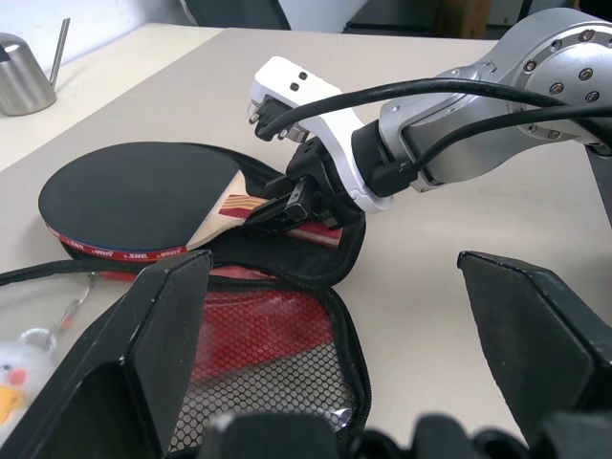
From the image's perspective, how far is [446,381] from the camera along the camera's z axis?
218mm

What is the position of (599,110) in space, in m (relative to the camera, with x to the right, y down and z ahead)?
(0.124, -0.053, 0.156)

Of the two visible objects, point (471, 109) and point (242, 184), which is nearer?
point (471, 109)

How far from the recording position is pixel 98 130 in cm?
47.4

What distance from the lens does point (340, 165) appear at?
0.22 m

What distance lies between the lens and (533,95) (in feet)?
0.54

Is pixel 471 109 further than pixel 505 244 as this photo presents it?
No

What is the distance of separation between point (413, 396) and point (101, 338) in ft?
0.63

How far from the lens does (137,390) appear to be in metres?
0.06

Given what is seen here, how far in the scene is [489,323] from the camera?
3.52 inches

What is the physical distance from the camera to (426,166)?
21.0 centimetres

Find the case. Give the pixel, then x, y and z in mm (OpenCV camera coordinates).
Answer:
(286, 287), at (-14, 35, 254)

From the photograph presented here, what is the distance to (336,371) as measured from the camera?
0.720 feet

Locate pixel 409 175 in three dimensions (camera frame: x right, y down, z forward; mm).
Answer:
(57, -33, 207)

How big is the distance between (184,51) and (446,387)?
0.71 m

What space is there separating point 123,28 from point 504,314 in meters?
0.96

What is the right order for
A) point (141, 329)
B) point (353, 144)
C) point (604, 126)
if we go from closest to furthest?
point (141, 329) → point (604, 126) → point (353, 144)

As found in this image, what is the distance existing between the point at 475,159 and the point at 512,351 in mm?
141
